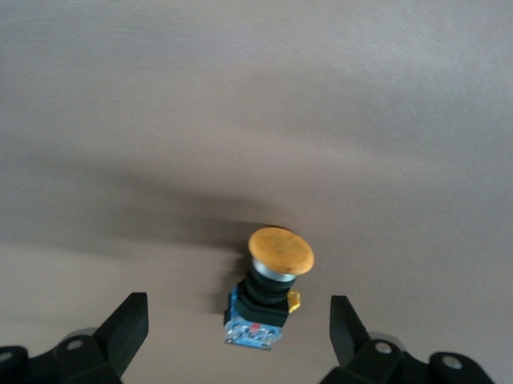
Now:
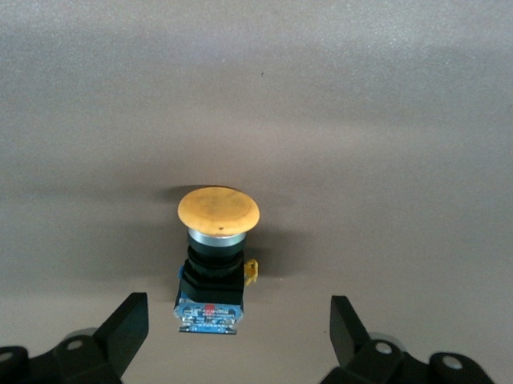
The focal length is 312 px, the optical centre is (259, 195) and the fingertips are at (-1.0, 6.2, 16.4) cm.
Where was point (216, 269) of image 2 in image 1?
[269, 297]
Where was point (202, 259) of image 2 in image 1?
[259, 287]
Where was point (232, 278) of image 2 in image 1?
[279, 305]
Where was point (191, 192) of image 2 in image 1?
[260, 231]
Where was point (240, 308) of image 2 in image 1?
[279, 330]
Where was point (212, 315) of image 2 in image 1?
[255, 332]
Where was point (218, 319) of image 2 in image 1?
[260, 337]
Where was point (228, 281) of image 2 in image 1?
[276, 307]
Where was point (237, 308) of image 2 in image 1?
[277, 329]
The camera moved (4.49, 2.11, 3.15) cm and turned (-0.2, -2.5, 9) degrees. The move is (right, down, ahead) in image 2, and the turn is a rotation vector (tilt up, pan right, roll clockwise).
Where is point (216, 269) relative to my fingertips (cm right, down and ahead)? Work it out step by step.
Match in image 1: (269, 297)
Lens distortion: small
Without the rotation = (269, 297) rotated by (0.2, 2.5, -9) degrees = (298, 292)
Disparity in x = 298 - 216 = 82 px
Pixels from centre = 298 - 259 = 39 px
Depth = (focal length * move right - pixels from centre * move ahead) / disparity = (312 * 4.49 - 39 * 3.15) / 82 = (1400.88 - 122.85) / 82 = 1278.03 / 82 = 15.6 cm
Right of the camera = (x - centre x) * depth / focal length = (216 - 259) * 15.6 / 312 = -2.1 cm
Down from the camera = (y - centre y) * depth / focal length = (269 - 195) * 15.6 / 312 = 3.7 cm
Offset = (right, down, depth) - fingertips = (-2.1, 3.7, 15.6) - (-1.0, 6.2, 16.4) = (-1.1, -2.5, -0.8) cm
Between the fingers? no
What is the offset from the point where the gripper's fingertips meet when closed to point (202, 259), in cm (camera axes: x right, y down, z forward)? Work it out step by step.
Match in image 1: (259, 287)
Lens distortion: small
Without the rotation = (259, 287) rotated by (0.2, 2.5, -9) degrees = (287, 284)
Disparity in x = 287 - 202 = 85 px
Pixels from centre = 287 - 259 = 28 px
Depth = (focal length * move right - pixels from centre * move ahead) / disparity = (312 * 4.49 - 28 * 3.15) / 85 = (1400.88 - 88.2) / 85 = 1312.68 / 85 = 15.4 cm
Right of the camera = (x - centre x) * depth / focal length = (202 - 259) * 15.4 / 312 = -2.8 cm
Down from the camera = (y - centre y) * depth / focal length = (259 - 195) * 15.4 / 312 = 3.2 cm
Offset = (right, down, depth) - fingertips = (-2.8, 3.2, 15.4) - (-1.0, 6.2, 16.4) = (-1.8, -3.0, -1.0) cm
Between the fingers? no
